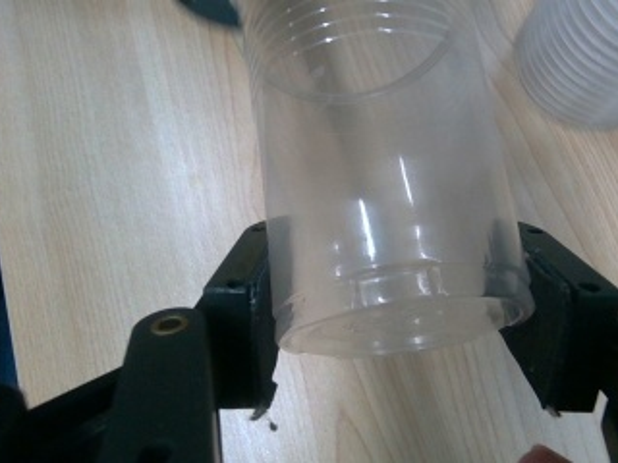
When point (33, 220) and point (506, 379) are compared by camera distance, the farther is point (33, 220).
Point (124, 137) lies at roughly 20.2 cm from the camera.
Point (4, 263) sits 19.7 cm from the camera.
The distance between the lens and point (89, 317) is 19.0 cm.
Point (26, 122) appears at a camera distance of 20.8 cm.
